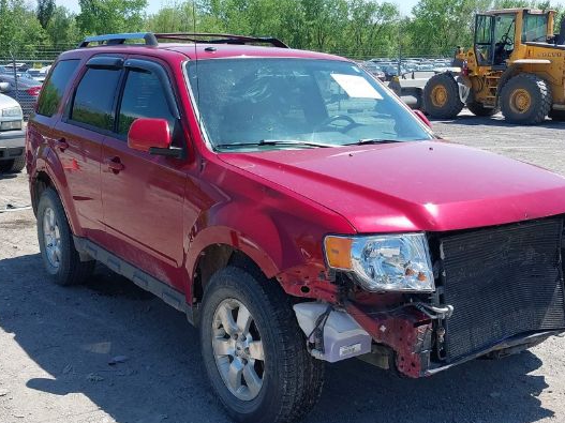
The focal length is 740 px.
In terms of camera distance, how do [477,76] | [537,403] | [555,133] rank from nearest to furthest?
[537,403] < [555,133] < [477,76]

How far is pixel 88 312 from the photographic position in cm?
583

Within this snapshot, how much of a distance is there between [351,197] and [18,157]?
401 inches

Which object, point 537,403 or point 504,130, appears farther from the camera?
point 504,130

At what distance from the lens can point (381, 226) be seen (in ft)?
11.0

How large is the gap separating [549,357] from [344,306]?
2.18 meters

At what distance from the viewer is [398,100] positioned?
5.49 m

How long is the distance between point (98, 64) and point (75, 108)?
1.40ft

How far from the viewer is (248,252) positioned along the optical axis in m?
3.75

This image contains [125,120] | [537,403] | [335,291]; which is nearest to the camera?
[335,291]

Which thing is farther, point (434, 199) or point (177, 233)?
point (177, 233)

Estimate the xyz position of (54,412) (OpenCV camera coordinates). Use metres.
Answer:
(-1.31, 1.15, 4.17)

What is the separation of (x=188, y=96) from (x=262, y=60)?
69 cm

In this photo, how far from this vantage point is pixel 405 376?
11.1 feet

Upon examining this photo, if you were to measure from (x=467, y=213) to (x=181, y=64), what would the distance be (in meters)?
2.20

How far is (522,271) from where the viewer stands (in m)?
3.85

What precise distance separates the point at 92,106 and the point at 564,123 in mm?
18971

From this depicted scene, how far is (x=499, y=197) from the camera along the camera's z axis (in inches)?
145

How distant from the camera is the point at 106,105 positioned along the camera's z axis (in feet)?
17.9

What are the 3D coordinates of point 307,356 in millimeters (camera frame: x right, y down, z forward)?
(121, 711, 3606)

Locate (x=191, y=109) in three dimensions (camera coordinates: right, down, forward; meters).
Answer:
(-0.56, -0.62, 4.50)

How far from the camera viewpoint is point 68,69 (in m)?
6.34
